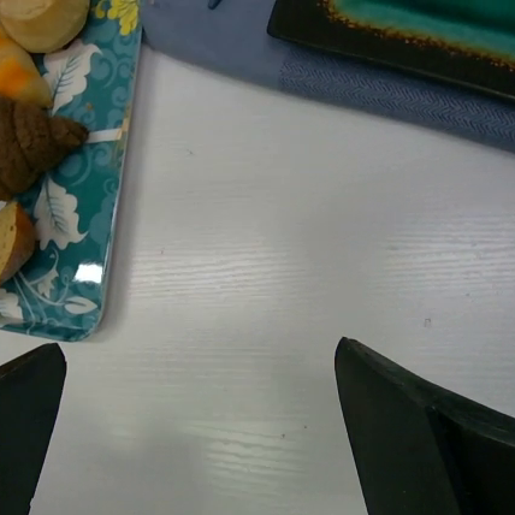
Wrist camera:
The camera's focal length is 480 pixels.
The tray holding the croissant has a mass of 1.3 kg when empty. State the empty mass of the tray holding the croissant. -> 1.3 kg
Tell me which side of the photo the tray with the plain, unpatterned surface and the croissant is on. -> The tray with the croissant is on the left, but its surface has a leaf and flower pattern, not a plain one.
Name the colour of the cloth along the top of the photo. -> Greyish blue
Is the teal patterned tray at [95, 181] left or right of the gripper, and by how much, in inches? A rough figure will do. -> Close to 3 in to the left.
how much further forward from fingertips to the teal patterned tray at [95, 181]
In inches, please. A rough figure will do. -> 7 in in the pointing direction.
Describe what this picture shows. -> Seen between two dark gripper fingers, a pale tabletop holds a patterned tray of bread-like items at the left and a dark-rimmed green dish on a folded cloth at the top right.
